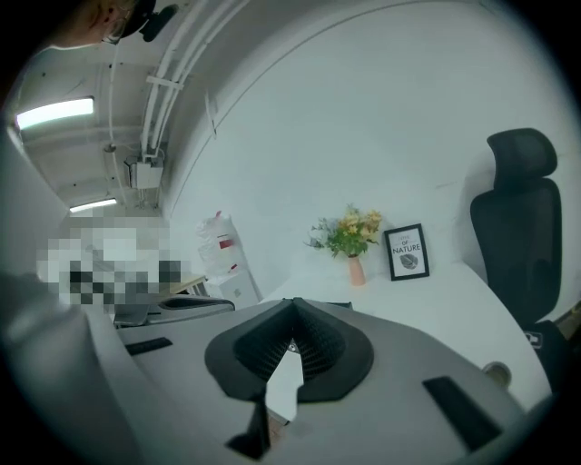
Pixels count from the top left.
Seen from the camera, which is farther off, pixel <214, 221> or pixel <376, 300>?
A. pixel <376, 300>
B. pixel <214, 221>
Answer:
B. pixel <214, 221>
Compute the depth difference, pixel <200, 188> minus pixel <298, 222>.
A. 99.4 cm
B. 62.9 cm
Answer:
B. 62.9 cm
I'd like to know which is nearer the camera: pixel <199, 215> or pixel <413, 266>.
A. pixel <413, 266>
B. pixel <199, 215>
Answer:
A. pixel <413, 266>
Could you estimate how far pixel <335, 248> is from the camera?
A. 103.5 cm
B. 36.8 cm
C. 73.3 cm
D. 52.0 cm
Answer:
D. 52.0 cm
